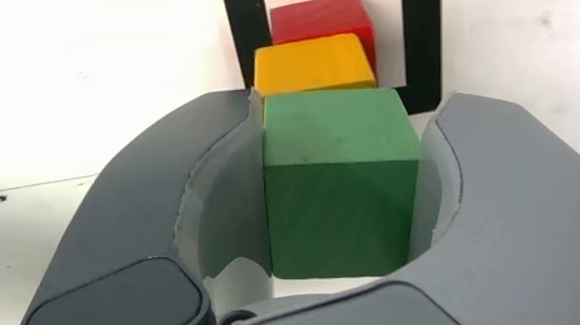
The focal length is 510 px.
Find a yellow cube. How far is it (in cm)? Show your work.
Position in the image: (329, 61)
Edges: (255, 69), (367, 60)
Size in pixels = sqrt((367 - 255)^2 + (69 - 60)^2) = 112 px
Real size ≈ 4.1 cm
Depth = focal length * real size / size in pixels = 510 * 4.1 / 112 = 18.7 cm
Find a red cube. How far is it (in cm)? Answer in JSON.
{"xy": [341, 13], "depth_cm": 21.3}
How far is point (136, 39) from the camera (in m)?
0.242
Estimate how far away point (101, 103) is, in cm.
26.1
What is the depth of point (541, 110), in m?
0.264
